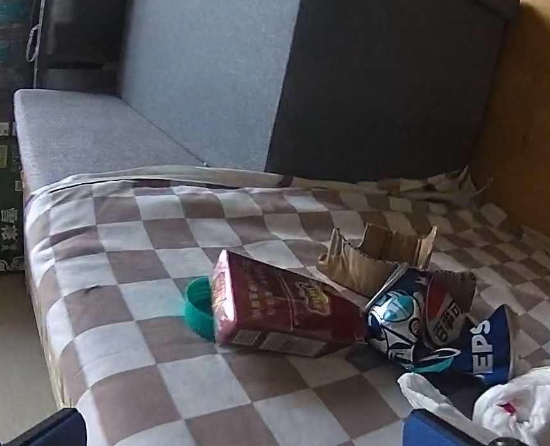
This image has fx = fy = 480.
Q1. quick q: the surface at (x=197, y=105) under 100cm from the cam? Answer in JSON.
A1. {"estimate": true}

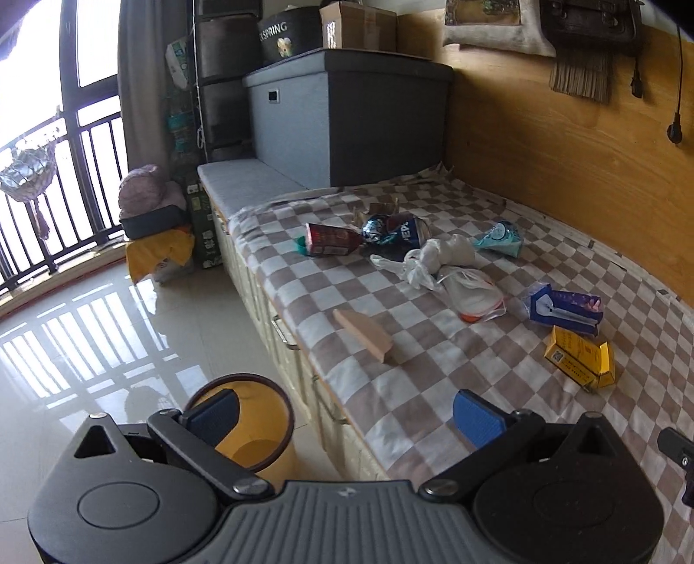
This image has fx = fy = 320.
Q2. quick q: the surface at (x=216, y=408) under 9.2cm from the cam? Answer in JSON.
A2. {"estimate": false}

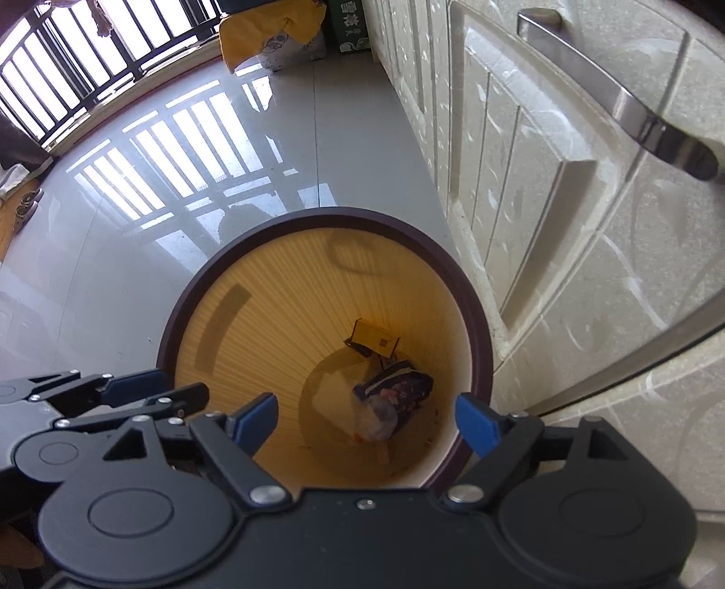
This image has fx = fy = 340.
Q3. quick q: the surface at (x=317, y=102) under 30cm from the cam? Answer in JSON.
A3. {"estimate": false}

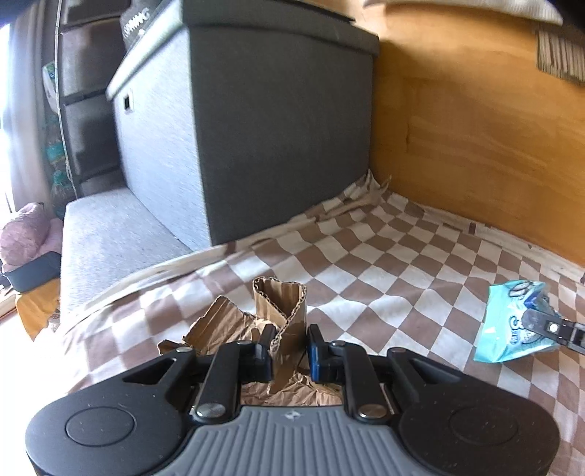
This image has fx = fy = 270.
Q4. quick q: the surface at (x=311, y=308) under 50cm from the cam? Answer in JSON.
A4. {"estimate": true}

